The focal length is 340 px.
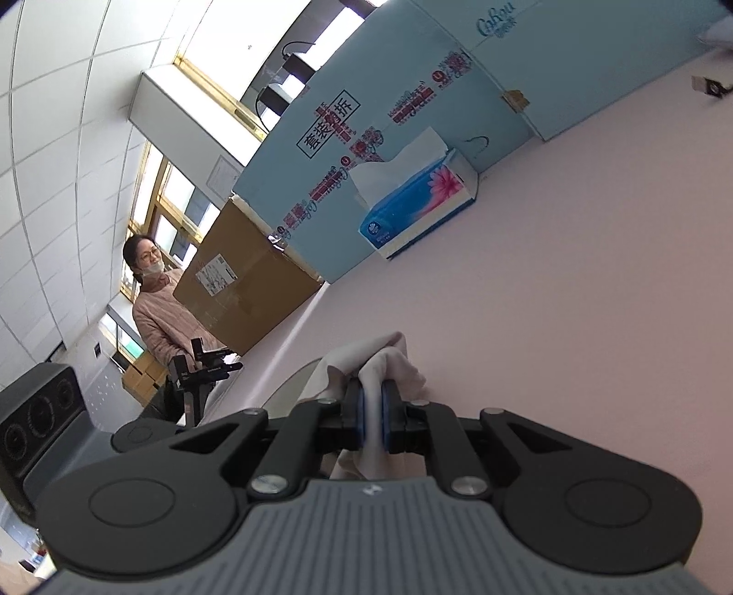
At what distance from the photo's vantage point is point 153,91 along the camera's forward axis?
1.801m

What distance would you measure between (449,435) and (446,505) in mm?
29

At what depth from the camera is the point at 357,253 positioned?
24.14 inches

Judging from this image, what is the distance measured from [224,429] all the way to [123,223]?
14.395 feet

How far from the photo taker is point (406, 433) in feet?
0.297

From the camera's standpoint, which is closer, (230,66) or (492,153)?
(492,153)

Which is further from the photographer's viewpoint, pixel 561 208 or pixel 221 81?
pixel 221 81

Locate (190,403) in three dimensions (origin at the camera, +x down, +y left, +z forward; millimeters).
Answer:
(254, 448, 742)

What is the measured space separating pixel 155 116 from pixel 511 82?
270.9 cm

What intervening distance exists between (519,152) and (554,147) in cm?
8.2

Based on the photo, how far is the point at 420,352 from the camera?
0.780 ft

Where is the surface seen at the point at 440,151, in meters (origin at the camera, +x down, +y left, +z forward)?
(-0.208, -0.097, 0.429)

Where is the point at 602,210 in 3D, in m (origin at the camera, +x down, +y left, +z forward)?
(-0.060, -0.151, 0.177)

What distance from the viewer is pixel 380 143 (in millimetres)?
472

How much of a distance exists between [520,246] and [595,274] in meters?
0.088

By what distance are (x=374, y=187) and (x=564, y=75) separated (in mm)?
304

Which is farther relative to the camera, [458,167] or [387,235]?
[387,235]

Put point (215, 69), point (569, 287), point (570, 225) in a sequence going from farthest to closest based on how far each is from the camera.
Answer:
point (215, 69), point (570, 225), point (569, 287)

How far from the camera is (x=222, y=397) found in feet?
2.370

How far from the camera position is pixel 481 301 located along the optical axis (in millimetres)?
222

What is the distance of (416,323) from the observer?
275mm

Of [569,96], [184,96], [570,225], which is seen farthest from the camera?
[184,96]

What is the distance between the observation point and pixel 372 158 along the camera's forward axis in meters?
0.492
